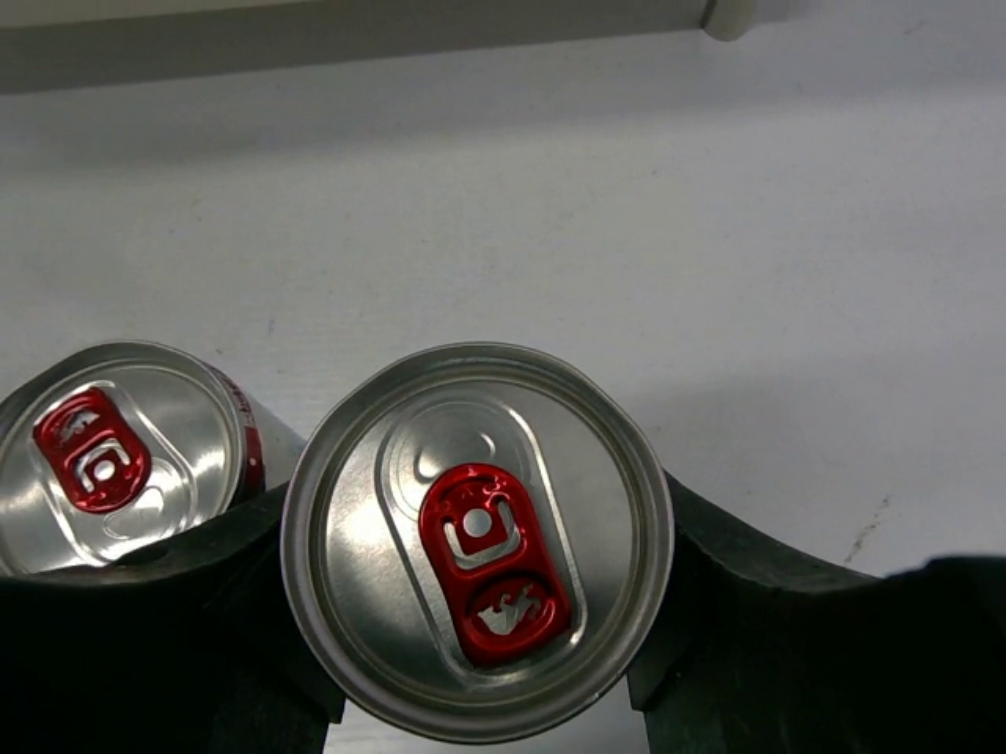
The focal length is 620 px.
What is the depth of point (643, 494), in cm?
8.4
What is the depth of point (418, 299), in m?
0.272
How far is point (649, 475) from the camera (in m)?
0.085
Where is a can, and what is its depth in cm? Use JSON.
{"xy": [480, 522], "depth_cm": 8.2}
